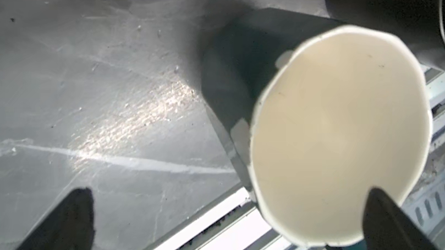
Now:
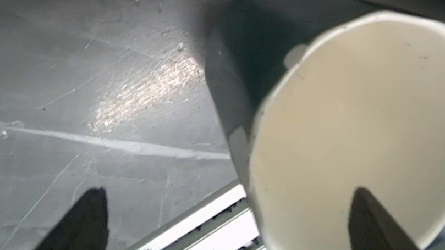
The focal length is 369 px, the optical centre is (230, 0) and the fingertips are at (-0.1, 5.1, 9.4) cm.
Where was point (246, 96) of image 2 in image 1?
[246, 90]
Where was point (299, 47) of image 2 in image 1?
[286, 52]
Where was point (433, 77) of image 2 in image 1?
[388, 82]
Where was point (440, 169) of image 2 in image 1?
[396, 160]
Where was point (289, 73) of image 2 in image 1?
[279, 72]
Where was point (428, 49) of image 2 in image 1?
[384, 59]
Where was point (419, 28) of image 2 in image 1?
[376, 39]
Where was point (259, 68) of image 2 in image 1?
[254, 71]
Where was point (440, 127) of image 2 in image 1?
[395, 126]
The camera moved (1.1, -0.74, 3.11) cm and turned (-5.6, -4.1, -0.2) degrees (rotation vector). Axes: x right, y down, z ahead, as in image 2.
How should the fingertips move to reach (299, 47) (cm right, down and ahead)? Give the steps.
In image 1: (286, 52)
Lens distortion: small
Without the rotation = (286, 52) rotated by (5.6, 4.1, 0.2) degrees = (313, 16)
Parallax in y = 16 - 47 = -31 px
Pixels from centre = 16 - 0 = 16 px
Depth = (focal length * move down - pixels from centre * move ahead) / parallax = (369 * (-0.74) - 16 * 3.11) / (-31) = (-273.06 - 49.76) / (-31) = -322.82 / (-31) = 10.4 cm
Right of the camera = (x - centre x) * depth / focal length = (299 - 230) * 10.4 / 369 = 1.9 cm
Down from the camera = (y - centre y) * depth / focal length = (47 - 0) * 10.4 / 369 = 1.3 cm
From the fingertips = (right, down, depth) - fingertips = (1.9, 1.3, 10.4) - (-0.1, 5.1, 9.4) = (2.0, -3.8, 1.0) cm
Between the fingers? no
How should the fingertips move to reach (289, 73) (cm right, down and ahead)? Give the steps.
In image 1: (279, 72)
Lens distortion: small
Without the rotation = (279, 72) rotated by (5.6, 4.1, 0.2) degrees = (305, 36)
Parallax in y = 36 - 73 = -37 px
Pixels from centre = 36 - 0 = 36 px
Depth = (focal length * move down - pixels from centre * move ahead) / parallax = (369 * (-0.74) - 36 * 3.11) / (-37) = (-273.06 - 111.96) / (-37) = -385.02 / (-37) = 10.4 cm
Right of the camera ~ 1.6 cm
Down from the camera ~ 1.9 cm
From the fingertips = (right, down, depth) - fingertips = (1.6, 1.9, 10.4) - (-0.1, 5.1, 9.4) = (1.7, -3.2, 1.0) cm
Between the fingers? no
